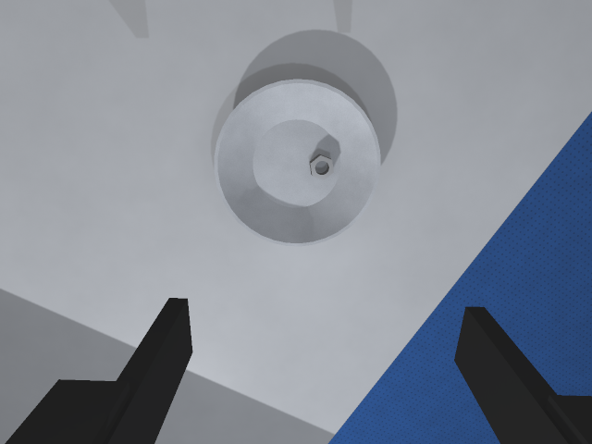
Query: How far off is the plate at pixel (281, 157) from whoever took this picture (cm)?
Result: 32.0 cm
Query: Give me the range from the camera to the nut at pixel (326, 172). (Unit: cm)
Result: 31.8 cm
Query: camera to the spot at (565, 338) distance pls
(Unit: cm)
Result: 142.1 cm
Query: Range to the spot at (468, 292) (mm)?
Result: 1329 mm
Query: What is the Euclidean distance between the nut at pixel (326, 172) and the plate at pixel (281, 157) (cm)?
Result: 4.2 cm
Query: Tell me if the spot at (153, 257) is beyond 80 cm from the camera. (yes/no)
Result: no
